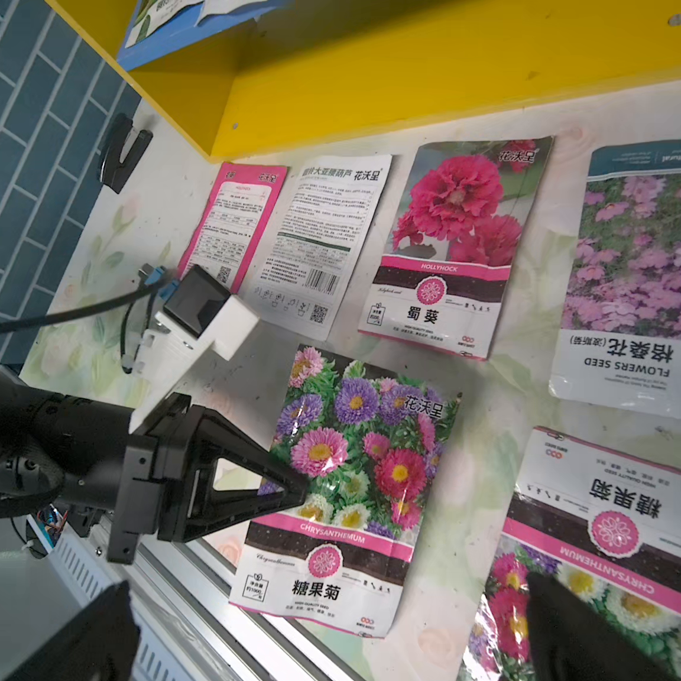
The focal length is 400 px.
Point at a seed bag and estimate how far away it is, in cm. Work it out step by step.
Pixel: (363, 430)
Endpoints: (311, 619), (380, 368)
Size in pixels = sqrt((380 - 311)^2 + (619 - 368)^2) = 260 px
True size: about 15.9 cm
Distance = focal length * true size / size in pixels = 400 * 15.9 / 260 = 24.5 cm
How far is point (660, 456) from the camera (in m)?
0.23
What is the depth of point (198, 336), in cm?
21.5
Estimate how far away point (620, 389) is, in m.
0.25
